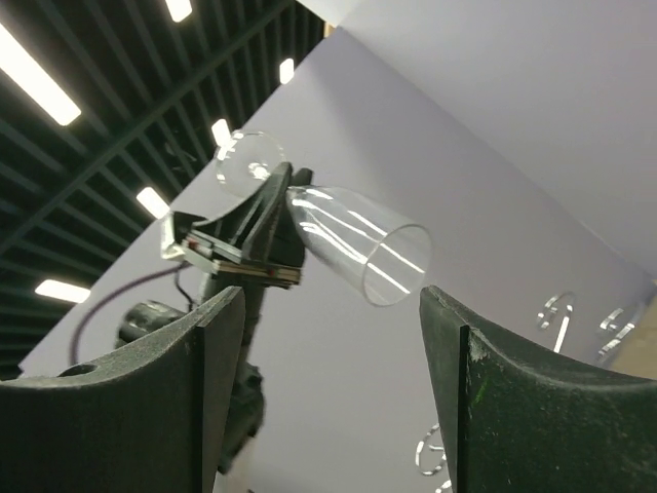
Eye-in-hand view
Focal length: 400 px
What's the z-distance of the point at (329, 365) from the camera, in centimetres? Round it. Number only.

79

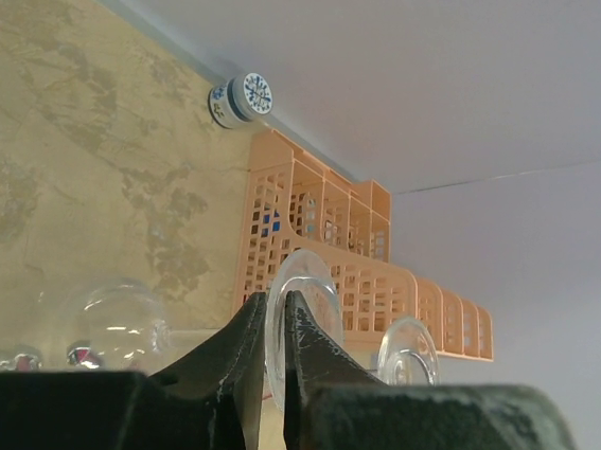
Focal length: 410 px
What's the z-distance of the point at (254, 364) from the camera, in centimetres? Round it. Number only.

10

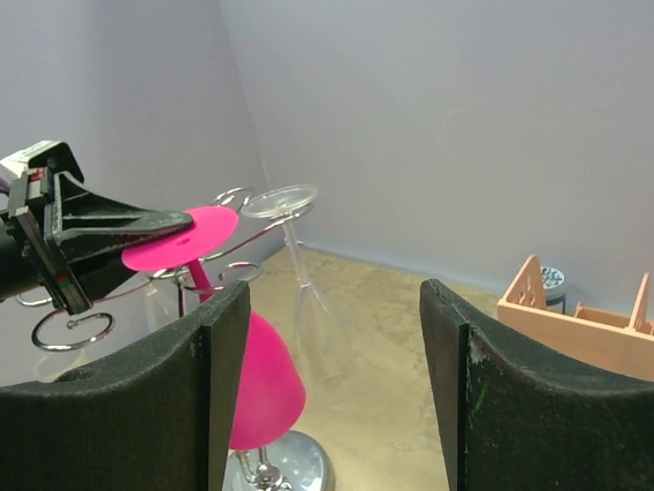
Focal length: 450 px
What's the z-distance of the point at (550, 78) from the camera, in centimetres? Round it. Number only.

58

